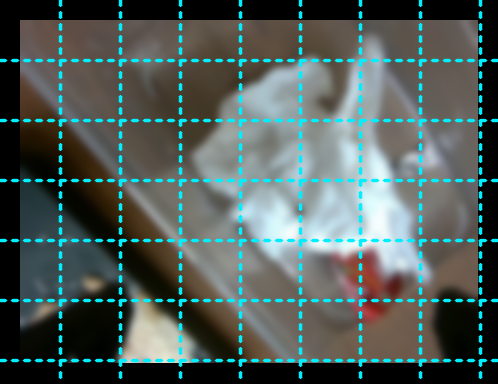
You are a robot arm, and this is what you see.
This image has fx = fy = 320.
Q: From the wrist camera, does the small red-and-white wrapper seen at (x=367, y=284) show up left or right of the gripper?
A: right
